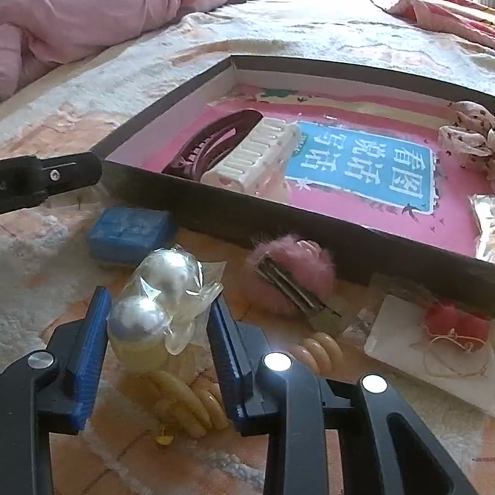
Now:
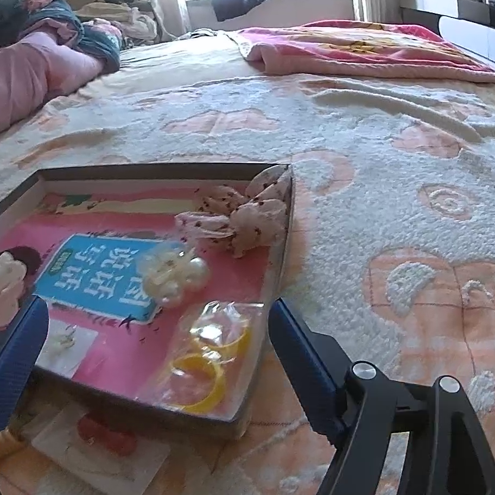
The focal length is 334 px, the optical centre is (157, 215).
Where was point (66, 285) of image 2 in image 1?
[318, 166]
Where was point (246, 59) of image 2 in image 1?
[388, 12]
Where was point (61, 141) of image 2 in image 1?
[222, 45]
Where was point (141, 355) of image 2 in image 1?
[439, 244]
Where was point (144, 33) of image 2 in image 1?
out of view
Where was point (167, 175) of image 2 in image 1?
[390, 82]
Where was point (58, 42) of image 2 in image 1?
out of view
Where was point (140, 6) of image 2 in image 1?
out of view
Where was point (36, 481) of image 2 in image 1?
hidden
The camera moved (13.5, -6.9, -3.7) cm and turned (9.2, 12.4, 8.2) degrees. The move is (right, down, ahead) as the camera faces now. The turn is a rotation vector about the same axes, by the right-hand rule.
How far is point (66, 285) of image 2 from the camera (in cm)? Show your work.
Match in image 1: (318, 166)
Lens distortion: too large to triangulate
Depth by eye ≈ 26.6 cm
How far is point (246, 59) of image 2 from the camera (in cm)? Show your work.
Match in image 1: (388, 12)
Lens distortion: too large to triangulate
Depth by eye ≈ 80.8 cm
